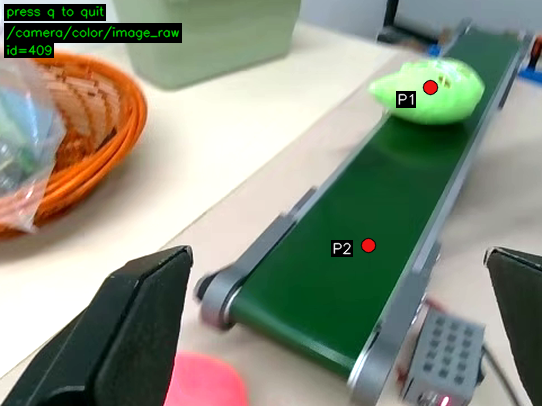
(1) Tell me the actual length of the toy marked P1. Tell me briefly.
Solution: Lengthwise, the toy marked P1 comes in at around 10.6 centimetres.
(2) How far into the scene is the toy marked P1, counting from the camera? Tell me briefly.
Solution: The toy marked P1 is at a depth of 38.8 centimetres.
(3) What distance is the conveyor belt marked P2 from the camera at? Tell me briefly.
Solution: The conveyor belt marked P2 is at a depth of 29.0 centimetres.
